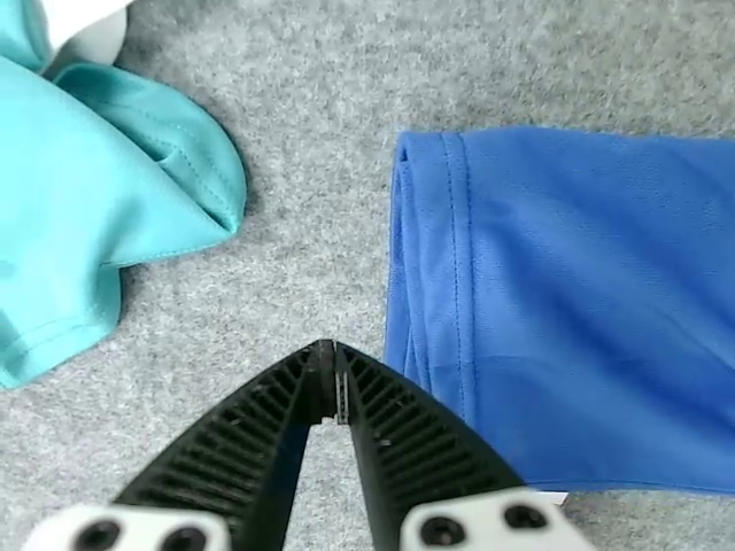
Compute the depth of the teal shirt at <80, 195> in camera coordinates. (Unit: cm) That's 14.8cm.
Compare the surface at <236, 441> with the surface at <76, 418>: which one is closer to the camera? The surface at <236, 441>, by the look of it.
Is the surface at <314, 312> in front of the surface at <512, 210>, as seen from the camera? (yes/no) No.
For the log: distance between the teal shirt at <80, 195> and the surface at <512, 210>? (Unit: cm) Around 12.9cm.
